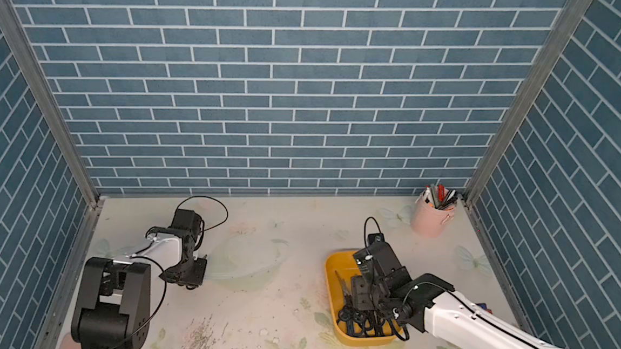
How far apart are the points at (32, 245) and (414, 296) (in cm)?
86.8
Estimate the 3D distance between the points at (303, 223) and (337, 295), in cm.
28.3
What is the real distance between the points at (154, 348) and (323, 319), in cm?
40.7
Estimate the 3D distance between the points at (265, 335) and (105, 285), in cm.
44.9
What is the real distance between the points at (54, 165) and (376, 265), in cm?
89.3
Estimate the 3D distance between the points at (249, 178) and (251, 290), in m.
0.377
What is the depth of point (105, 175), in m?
1.209
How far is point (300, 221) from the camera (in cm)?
117.4
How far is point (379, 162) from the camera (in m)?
1.175
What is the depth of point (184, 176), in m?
1.216
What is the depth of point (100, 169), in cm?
120.2
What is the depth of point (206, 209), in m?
1.209
